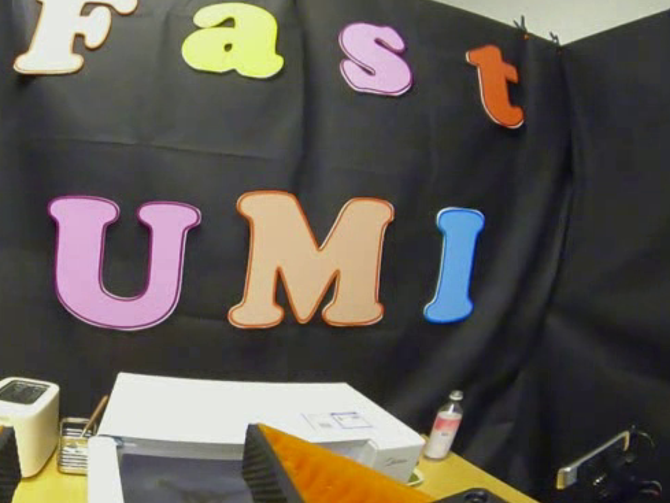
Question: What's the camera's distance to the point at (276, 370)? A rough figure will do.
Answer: 0.85 metres from the camera.

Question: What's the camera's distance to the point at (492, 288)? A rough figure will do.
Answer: 1.05 metres from the camera.

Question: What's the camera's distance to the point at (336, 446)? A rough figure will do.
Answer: 0.46 metres from the camera.

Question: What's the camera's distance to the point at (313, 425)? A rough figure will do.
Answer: 0.51 metres from the camera.

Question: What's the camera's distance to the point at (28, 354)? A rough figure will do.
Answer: 0.67 metres from the camera.

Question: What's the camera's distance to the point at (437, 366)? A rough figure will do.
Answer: 0.99 metres from the camera.

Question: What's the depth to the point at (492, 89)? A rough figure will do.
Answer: The camera is 1.13 metres from the point at (492, 89).

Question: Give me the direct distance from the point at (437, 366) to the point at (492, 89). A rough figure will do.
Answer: The distance is about 0.82 metres.

